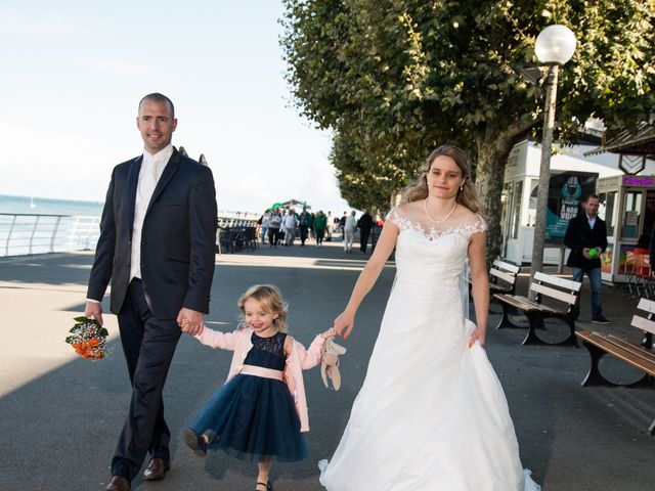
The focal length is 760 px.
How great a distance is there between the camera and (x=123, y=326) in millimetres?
4293

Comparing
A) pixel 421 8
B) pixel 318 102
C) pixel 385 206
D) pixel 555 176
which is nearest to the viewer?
pixel 421 8

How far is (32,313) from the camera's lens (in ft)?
35.4

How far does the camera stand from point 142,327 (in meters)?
4.31

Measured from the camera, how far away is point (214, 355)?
823cm

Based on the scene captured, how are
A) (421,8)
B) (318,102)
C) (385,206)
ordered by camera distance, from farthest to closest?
1. (385,206)
2. (318,102)
3. (421,8)

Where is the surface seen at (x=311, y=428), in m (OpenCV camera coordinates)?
(-0.12, 1.35, 5.64)

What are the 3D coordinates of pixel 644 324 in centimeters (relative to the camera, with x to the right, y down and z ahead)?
(289, 72, 697)

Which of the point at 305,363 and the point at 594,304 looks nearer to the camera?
the point at 305,363

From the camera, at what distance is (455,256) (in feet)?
13.9

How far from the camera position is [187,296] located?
4.07m

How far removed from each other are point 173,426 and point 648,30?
1259 cm

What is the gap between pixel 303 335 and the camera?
9844 mm

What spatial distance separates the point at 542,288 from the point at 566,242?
1846 mm

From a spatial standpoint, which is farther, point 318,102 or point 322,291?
point 318,102

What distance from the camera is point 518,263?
2702 centimetres

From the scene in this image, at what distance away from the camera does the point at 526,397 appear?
6871mm

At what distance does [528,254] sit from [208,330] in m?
24.2

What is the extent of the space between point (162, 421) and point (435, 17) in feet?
37.5

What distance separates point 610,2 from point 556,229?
13.3 metres

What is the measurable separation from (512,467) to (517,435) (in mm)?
1788

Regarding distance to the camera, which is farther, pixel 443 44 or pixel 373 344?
pixel 443 44

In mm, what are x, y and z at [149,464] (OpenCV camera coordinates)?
(-1035, 1280, 4449)
